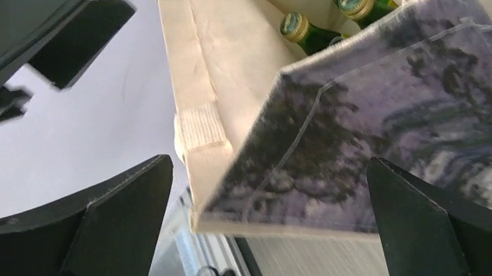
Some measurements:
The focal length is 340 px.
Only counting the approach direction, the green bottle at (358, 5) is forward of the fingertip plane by 17.4 cm.
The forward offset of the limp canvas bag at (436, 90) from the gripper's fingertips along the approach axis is 3.2 cm.
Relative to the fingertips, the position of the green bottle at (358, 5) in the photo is higher.
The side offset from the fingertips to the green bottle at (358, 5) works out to 7.2 cm right.
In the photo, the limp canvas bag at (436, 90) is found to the right of the gripper.
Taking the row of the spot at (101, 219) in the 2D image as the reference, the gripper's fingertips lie above it.
